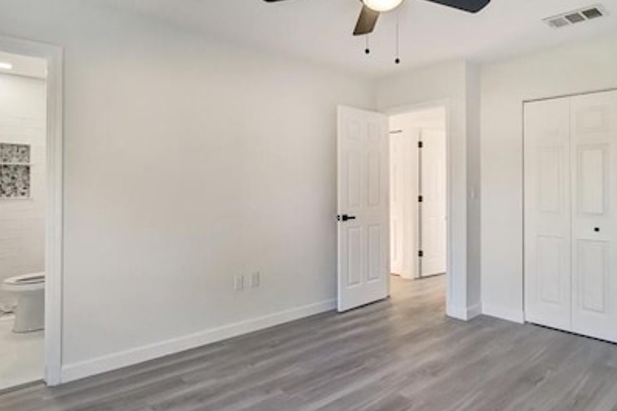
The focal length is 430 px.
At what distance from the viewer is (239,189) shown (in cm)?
377

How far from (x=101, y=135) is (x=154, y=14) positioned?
968 millimetres

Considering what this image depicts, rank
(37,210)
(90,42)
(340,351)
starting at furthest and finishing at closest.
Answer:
(37,210) → (340,351) → (90,42)

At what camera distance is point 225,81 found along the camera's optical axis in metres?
3.60

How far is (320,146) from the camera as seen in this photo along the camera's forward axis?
441 centimetres

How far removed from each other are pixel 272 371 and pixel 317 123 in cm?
238

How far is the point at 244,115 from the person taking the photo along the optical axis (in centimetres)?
376

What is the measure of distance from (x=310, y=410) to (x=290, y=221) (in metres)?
1.91

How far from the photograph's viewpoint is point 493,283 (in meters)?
4.38

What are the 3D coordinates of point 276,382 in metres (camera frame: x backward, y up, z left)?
(-2.93, -1.15, 0.21)

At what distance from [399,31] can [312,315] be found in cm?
274

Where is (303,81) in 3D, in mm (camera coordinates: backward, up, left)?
(-4205, 1236, 57)

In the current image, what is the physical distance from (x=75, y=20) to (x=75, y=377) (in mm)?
2377

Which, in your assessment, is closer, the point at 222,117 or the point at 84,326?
the point at 84,326

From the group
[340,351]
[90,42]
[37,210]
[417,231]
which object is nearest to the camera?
[90,42]

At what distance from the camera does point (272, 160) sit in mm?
4000

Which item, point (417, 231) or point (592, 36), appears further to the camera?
point (417, 231)

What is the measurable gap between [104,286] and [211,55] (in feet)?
6.40

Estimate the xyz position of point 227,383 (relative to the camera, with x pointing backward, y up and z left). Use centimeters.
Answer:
(-291, -115, 53)

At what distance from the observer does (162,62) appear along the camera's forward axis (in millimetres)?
3213

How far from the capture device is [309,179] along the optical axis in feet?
14.2

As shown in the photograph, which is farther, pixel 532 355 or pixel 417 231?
pixel 417 231

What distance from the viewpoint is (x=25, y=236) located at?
4515 millimetres
